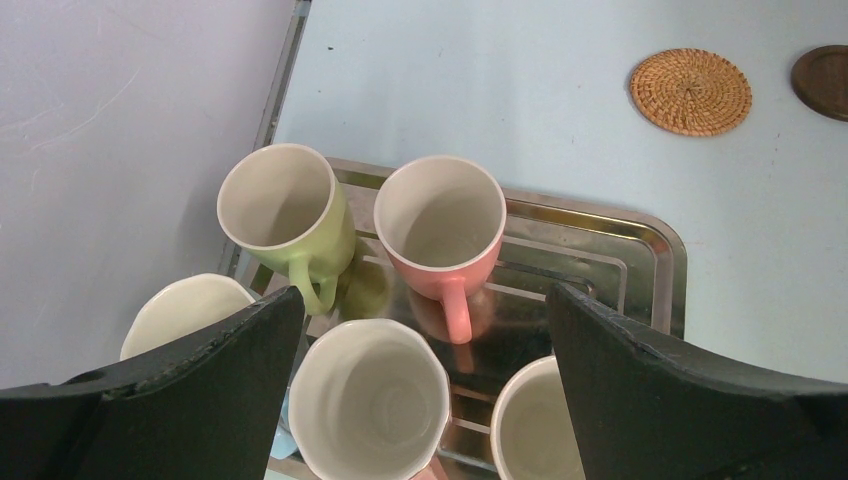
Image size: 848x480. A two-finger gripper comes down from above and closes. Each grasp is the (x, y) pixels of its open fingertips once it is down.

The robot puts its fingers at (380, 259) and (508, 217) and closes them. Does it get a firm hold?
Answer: Yes

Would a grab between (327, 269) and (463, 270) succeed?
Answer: No

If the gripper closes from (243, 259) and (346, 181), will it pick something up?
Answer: Yes

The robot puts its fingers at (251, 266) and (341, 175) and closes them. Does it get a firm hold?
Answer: Yes

